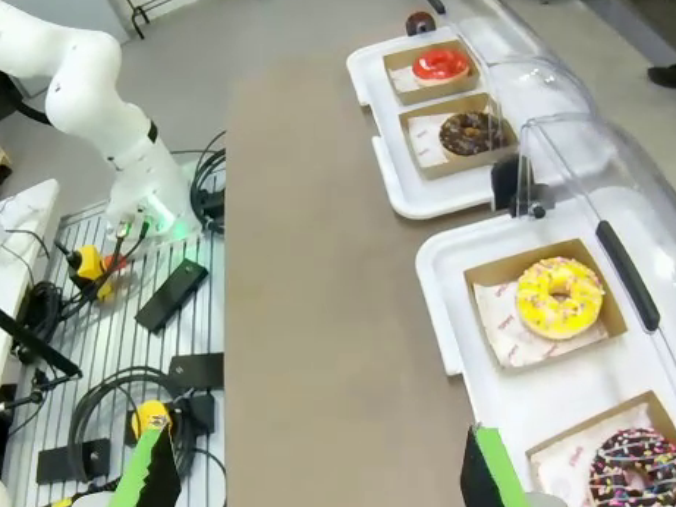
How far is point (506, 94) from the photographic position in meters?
0.538

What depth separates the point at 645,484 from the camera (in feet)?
1.236

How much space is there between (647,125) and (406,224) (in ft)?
5.753

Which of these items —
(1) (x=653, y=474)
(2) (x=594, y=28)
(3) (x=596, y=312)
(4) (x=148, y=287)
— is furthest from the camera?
(2) (x=594, y=28)

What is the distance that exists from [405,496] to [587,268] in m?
0.304

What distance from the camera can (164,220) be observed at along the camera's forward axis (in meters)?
1.006

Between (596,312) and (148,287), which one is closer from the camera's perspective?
(596,312)

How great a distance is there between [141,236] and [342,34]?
2.315m

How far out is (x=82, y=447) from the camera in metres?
0.744

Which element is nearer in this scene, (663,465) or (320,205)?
(663,465)

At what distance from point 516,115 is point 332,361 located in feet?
1.101

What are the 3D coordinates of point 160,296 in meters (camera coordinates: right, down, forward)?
(-0.315, 0.075, 0.907)

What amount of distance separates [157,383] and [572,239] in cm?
62.1

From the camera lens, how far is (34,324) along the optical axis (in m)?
0.933

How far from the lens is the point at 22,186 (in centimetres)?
303.6

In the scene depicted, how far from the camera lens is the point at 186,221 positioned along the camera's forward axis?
1.014 meters

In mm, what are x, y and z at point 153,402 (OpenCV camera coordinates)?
(-276, 222, 742)

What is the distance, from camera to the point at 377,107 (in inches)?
33.44

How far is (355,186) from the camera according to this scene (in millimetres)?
758

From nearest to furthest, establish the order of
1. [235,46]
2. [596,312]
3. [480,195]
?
[596,312] < [480,195] < [235,46]

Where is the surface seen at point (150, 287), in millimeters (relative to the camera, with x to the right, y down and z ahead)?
(-351, 62, 952)

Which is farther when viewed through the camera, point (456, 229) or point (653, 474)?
point (456, 229)

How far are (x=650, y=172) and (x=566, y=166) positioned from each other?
0.342 feet
